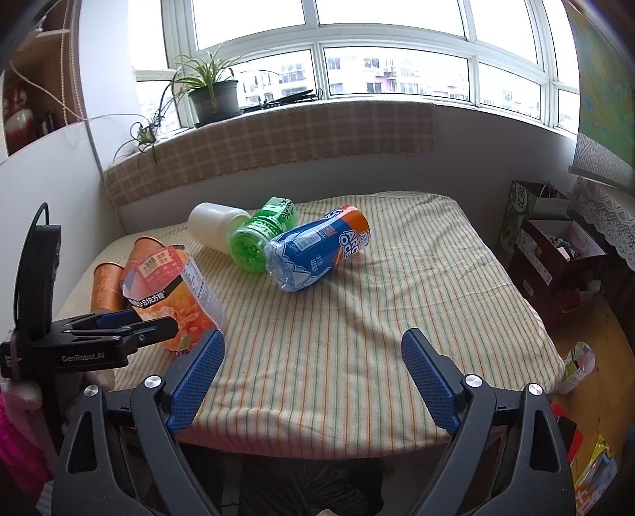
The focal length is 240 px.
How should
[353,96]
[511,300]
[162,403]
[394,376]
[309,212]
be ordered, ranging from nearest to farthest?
[162,403]
[394,376]
[511,300]
[309,212]
[353,96]

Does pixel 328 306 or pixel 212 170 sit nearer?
pixel 328 306

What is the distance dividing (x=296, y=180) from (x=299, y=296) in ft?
1.195

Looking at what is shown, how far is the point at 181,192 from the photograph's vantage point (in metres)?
0.571

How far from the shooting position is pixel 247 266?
12.49 inches

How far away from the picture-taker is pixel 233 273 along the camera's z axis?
333mm

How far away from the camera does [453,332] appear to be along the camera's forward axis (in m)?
0.208

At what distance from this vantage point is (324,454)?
0.150m

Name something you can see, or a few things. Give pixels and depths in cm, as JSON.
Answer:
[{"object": "checked cloth", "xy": [278, 147], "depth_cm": 50.9}, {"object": "potted plant", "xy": [214, 91], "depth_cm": 49.5}, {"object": "striped tablecloth", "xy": [376, 302], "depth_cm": 25.7}]

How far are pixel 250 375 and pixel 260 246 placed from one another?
15.0cm

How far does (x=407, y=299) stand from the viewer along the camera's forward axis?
250mm

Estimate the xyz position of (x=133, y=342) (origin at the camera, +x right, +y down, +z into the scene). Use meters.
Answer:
(-0.125, 0.055, 0.131)

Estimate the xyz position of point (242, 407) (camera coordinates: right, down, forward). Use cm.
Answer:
(-6.2, 12.6, 18.1)

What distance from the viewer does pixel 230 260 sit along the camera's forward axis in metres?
0.360

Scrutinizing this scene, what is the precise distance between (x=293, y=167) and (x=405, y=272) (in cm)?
38.0

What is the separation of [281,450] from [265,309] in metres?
0.156

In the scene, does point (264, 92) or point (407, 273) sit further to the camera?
point (264, 92)

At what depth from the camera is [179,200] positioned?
1.913ft
